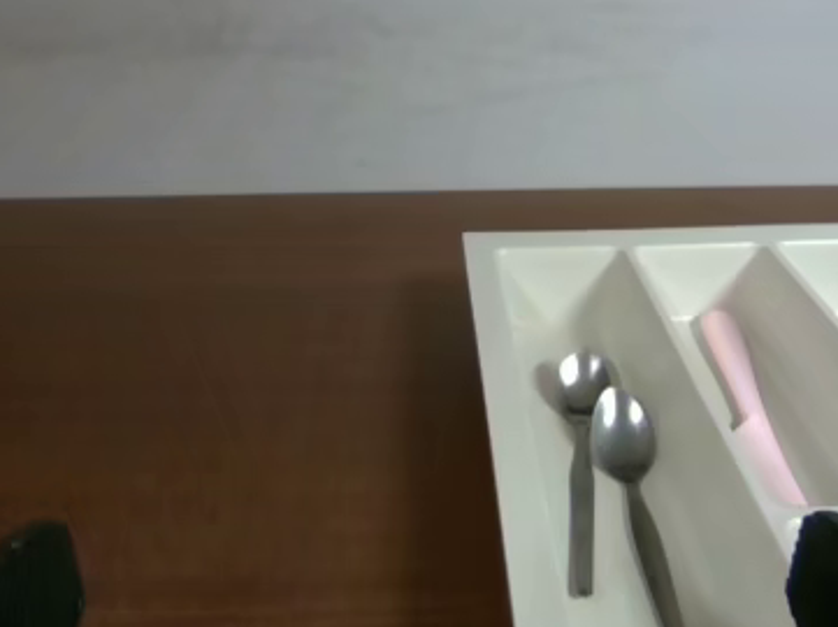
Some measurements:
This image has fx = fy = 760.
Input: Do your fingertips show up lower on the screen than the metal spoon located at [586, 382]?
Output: yes
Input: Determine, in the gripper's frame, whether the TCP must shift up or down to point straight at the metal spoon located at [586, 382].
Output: down
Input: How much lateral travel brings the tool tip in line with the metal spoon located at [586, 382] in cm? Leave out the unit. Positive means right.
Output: 7.1
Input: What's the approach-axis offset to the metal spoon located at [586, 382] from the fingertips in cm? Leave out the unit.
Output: 24.3
